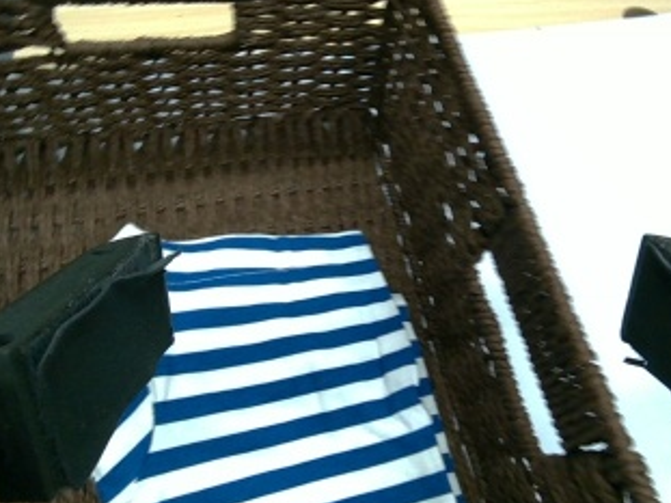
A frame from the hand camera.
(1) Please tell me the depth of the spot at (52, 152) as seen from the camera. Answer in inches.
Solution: 10.8 inches.
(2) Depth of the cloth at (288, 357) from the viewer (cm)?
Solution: 21.5 centimetres.
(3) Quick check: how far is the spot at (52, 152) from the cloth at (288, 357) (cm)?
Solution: 18.5 centimetres.
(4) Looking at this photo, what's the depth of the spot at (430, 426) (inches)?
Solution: 8.0 inches.
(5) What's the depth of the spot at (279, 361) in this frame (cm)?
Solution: 21.4 centimetres.
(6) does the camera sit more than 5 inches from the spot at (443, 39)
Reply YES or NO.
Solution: YES.
